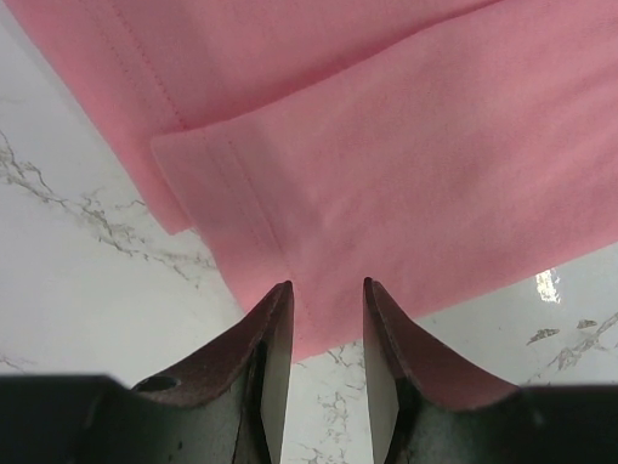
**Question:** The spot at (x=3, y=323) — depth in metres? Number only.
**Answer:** 0.188

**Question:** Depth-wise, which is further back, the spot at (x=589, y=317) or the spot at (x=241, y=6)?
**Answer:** spot at (x=589, y=317)

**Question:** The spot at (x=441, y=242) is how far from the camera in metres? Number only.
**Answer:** 0.181

